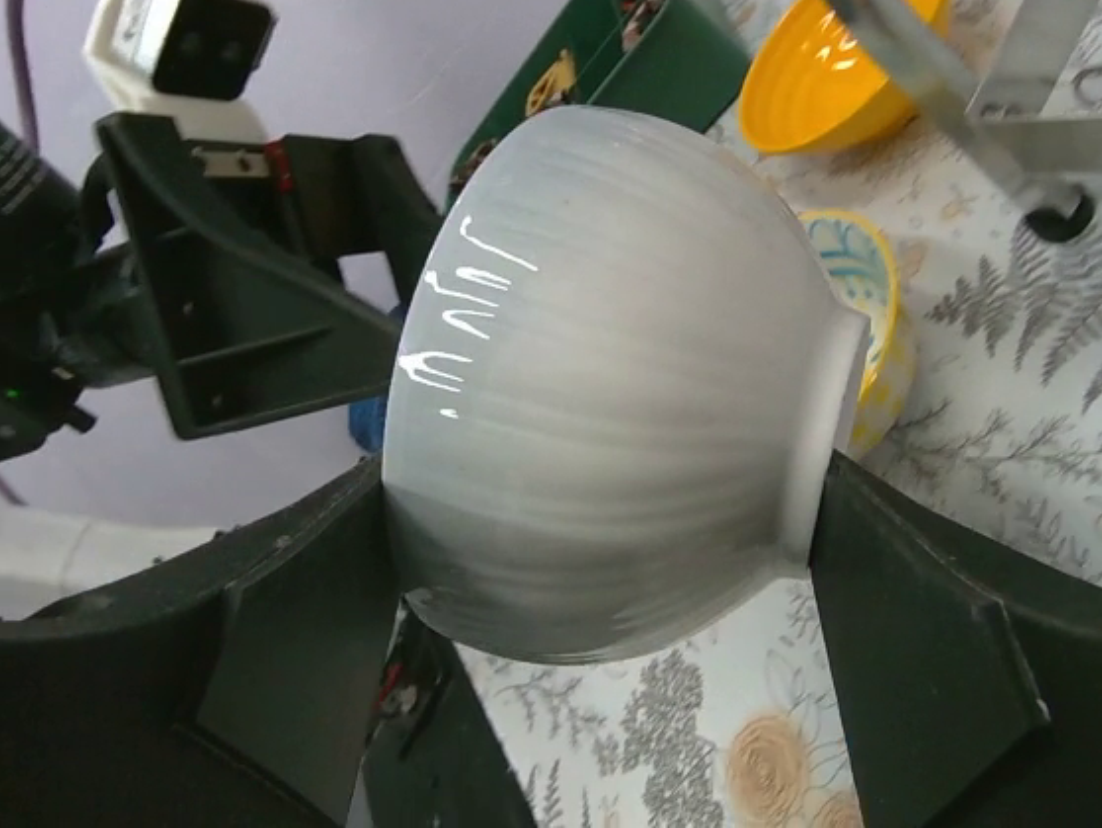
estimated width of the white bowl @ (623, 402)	7.2cm
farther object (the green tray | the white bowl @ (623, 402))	the green tray
